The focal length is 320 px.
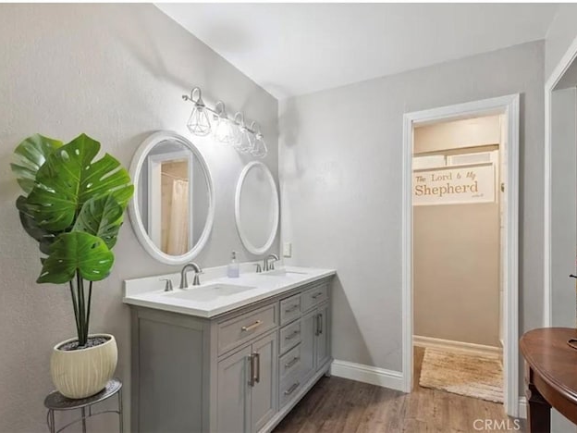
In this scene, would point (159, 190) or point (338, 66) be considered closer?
point (159, 190)

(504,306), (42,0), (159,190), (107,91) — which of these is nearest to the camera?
(42,0)

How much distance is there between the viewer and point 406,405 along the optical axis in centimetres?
229

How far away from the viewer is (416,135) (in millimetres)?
3585

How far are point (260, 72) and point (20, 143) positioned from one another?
183cm

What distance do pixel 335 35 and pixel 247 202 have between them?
4.47 feet

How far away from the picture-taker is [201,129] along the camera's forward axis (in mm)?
2085

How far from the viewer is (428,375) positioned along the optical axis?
2763 millimetres

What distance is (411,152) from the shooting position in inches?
99.3

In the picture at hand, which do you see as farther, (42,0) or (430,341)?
(430,341)

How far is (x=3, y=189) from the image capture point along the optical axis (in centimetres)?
123

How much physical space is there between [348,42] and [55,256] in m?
2.09

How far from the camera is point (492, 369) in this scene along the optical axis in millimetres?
2856

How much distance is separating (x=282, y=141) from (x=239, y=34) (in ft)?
3.65

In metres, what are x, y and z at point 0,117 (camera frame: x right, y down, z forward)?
(-1.10, -0.38, 1.23)

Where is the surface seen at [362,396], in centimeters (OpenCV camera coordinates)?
(55, 134, 242)

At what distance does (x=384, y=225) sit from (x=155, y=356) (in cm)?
185

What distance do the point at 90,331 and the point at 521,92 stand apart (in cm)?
294

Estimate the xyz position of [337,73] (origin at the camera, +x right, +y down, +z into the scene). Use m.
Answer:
(0.40, -1.16, 2.62)

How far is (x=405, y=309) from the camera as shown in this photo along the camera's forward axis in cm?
250

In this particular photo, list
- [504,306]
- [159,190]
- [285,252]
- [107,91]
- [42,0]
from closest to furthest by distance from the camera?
[42,0] < [107,91] < [159,190] < [504,306] < [285,252]

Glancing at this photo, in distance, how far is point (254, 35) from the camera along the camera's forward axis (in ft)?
6.99

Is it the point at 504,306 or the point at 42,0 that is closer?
the point at 42,0
